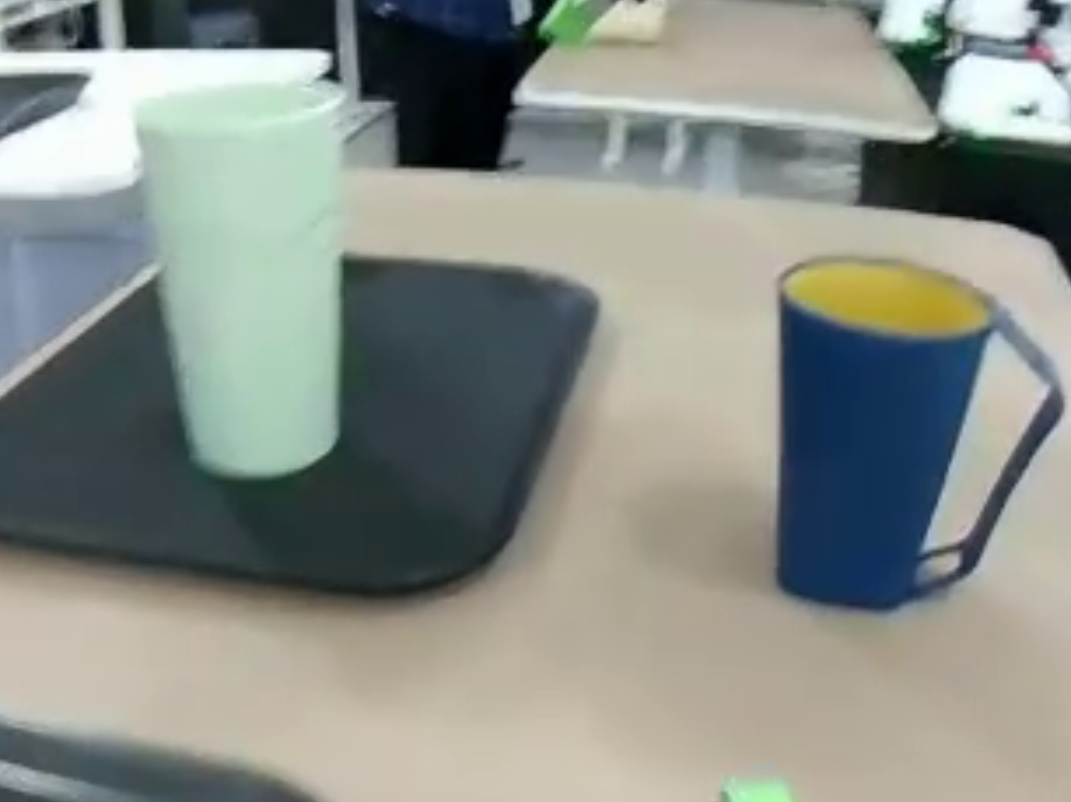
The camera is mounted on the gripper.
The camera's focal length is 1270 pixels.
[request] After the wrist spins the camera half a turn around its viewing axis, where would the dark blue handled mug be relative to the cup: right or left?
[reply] left
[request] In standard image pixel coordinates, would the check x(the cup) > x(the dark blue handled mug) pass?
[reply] no
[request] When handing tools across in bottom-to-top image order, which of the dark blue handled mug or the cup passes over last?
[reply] the cup
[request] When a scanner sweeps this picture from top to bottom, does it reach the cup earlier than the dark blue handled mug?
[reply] yes
